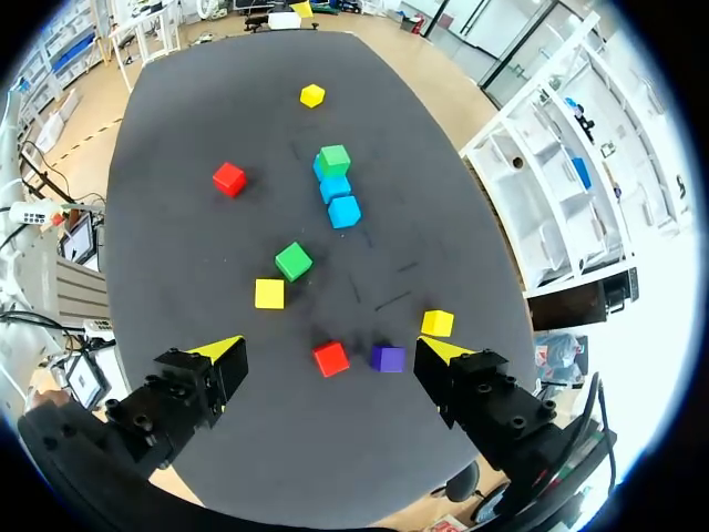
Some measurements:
[request] Would the green cube at (294,261) make it through a 1.8 centimeters-wide passage?
[reply] No.
[request] What's the depth of the green cube at (294,261) in this frame? Tell me briefly.
[reply] The green cube at (294,261) sits 25.3 centimeters from the camera.
[request] Report the point-to-point distance between the purple cube at (388,359) and the small yellow cube at (311,94). Answer in a sentence.
[reply] The real-world distance between the purple cube at (388,359) and the small yellow cube at (311,94) is approximately 42.7 centimeters.
[request] Range to the small yellow cube at (311,94)? Answer in a sentence.
[reply] The z-distance from the camera to the small yellow cube at (311,94) is 33.6 centimeters.
